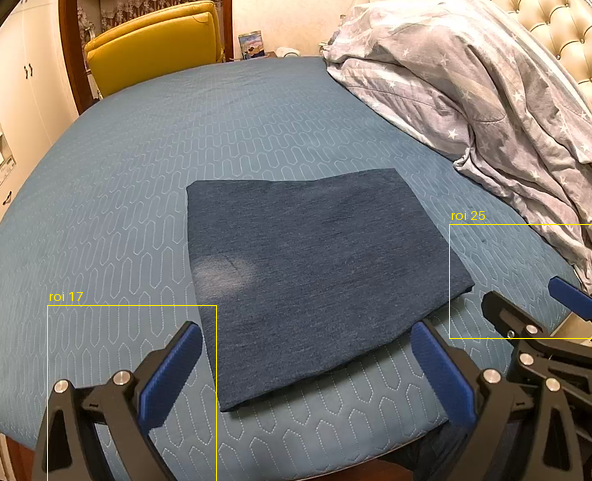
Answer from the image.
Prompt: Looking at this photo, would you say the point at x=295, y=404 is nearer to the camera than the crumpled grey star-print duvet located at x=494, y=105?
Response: Yes.

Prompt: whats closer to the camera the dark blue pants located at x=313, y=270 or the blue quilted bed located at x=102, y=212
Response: The dark blue pants.

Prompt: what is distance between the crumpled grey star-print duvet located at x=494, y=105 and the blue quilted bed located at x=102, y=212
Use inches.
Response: 31.8 inches.

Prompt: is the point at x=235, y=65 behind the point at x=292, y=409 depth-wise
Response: Yes.

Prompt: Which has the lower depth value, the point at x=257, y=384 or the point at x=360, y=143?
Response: The point at x=257, y=384.

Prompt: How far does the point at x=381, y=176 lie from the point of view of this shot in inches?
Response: 13.9 inches.

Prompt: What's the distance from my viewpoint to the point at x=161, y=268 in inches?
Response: 12.0 inches.

